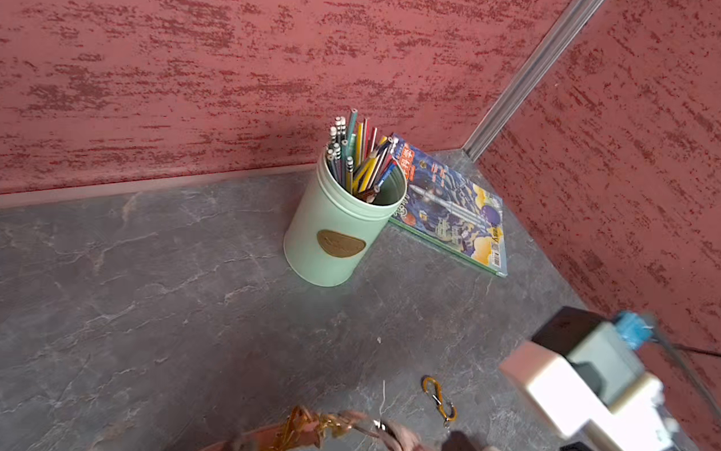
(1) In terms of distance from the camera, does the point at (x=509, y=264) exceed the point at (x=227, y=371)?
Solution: Yes
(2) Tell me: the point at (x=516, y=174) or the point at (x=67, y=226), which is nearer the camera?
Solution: The point at (x=67, y=226)
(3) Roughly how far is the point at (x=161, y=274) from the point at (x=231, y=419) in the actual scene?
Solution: 0.169 m
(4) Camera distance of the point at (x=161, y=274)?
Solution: 0.424 m
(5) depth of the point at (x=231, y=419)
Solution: 0.370 m
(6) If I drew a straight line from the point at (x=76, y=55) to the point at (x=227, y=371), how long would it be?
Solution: 0.322 m
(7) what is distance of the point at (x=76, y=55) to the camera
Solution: 0.356 m
